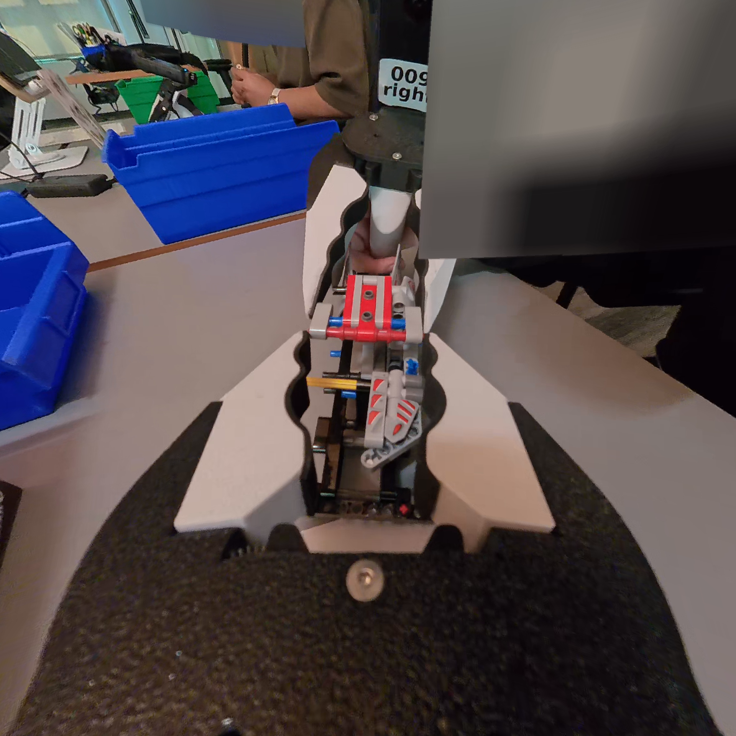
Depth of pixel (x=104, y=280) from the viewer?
Around 36.8 centimeters.
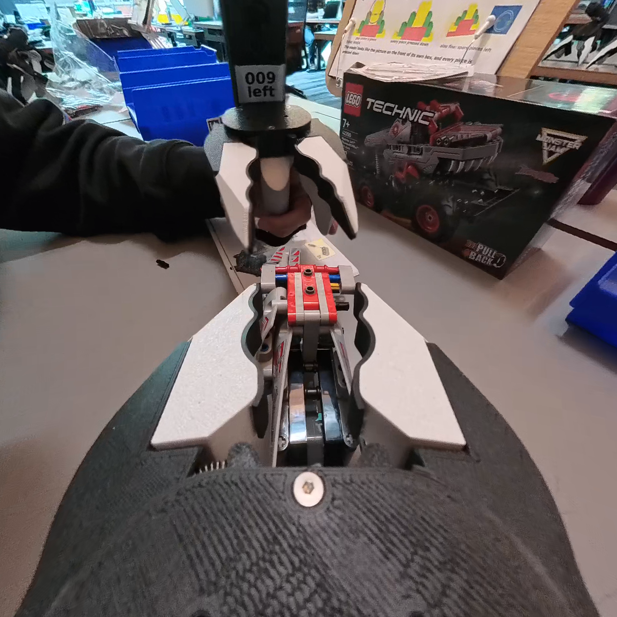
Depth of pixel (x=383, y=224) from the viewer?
Around 34.5 centimeters.
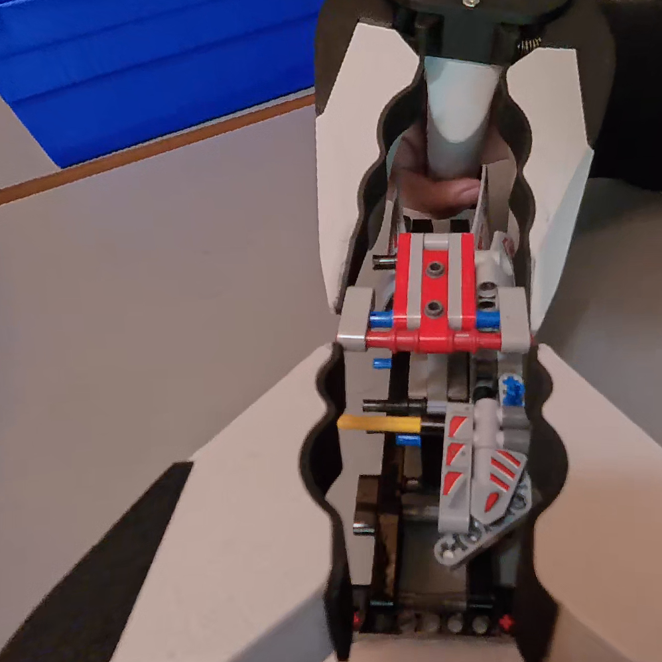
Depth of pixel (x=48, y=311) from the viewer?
Around 35.7 centimeters.
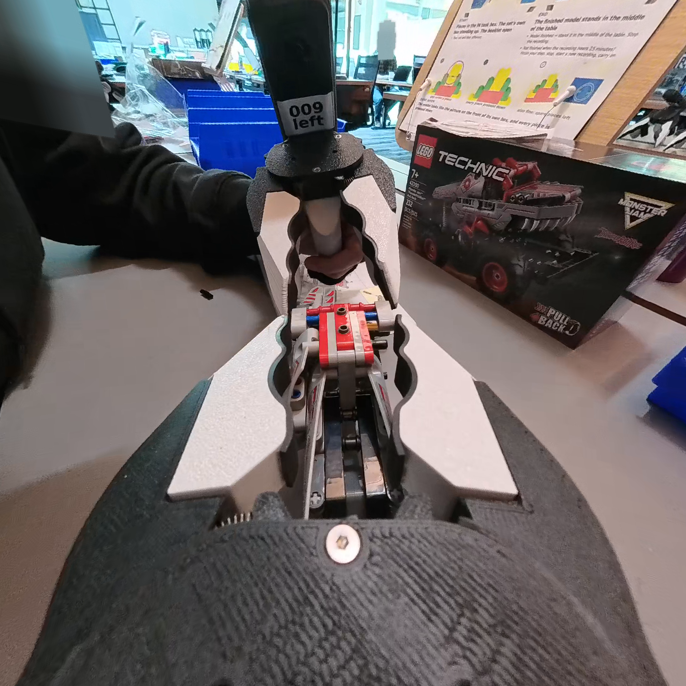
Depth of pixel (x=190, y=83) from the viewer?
Around 131.2 centimeters.
